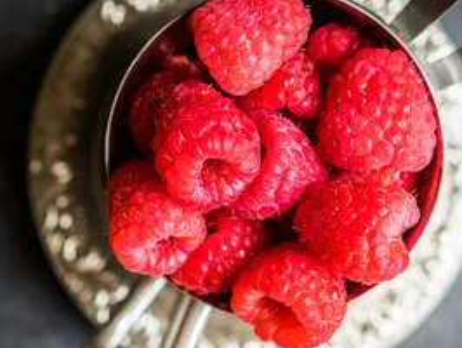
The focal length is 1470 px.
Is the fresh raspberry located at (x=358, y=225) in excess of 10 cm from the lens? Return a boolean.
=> True
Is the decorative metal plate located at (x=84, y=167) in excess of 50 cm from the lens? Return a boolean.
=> False
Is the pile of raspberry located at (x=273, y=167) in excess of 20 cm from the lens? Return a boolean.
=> True
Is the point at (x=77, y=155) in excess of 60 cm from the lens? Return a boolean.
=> False
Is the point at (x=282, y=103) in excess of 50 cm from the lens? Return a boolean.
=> False
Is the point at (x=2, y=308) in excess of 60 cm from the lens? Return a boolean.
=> False
